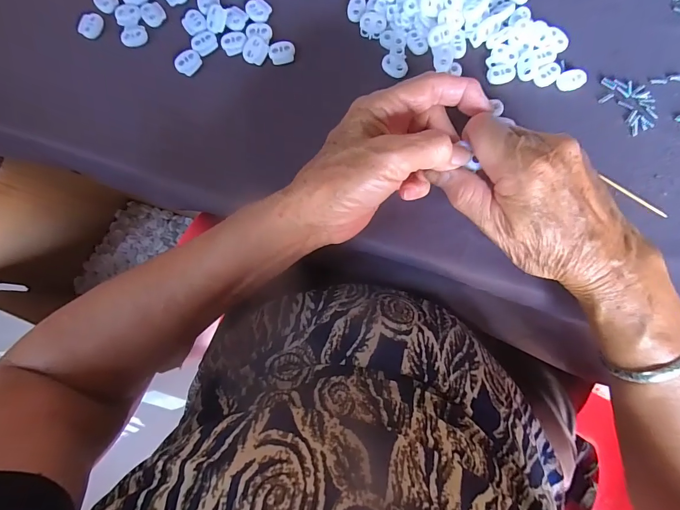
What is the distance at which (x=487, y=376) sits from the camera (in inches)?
10.83

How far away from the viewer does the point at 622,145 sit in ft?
0.961

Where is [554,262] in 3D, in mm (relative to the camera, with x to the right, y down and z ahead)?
(128, 5, 217)

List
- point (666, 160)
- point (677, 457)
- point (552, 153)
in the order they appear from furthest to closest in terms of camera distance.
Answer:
1. point (666, 160)
2. point (677, 457)
3. point (552, 153)

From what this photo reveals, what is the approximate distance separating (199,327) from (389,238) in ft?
0.509

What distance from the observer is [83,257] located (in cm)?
75.9

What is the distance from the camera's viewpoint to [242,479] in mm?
158

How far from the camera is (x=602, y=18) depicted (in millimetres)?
302

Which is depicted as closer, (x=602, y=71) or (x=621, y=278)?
(x=621, y=278)

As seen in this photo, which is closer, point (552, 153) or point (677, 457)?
point (552, 153)

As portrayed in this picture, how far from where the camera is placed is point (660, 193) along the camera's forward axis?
28.2cm

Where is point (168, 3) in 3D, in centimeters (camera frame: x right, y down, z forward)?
(-15.3, -22.6, 32.6)

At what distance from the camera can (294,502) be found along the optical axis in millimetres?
154

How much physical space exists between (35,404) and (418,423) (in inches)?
8.94

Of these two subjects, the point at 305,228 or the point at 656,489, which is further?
the point at 656,489

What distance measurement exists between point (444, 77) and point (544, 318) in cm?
21.8

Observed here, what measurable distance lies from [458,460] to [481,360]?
0.315ft

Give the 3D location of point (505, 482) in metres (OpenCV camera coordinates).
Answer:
(0.099, 0.136, 0.217)

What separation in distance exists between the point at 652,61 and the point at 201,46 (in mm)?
377

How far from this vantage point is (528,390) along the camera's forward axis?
0.345m

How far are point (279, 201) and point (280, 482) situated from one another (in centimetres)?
14.3

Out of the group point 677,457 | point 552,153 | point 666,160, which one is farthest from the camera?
point 666,160

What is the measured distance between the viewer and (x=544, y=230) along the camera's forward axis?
0.206 metres
